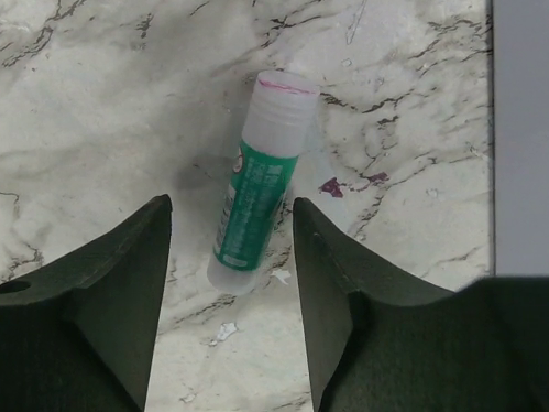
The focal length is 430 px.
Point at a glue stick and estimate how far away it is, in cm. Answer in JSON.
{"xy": [283, 104], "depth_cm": 13.1}
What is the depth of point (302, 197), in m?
0.151
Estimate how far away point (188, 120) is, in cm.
14.8
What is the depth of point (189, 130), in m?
0.149
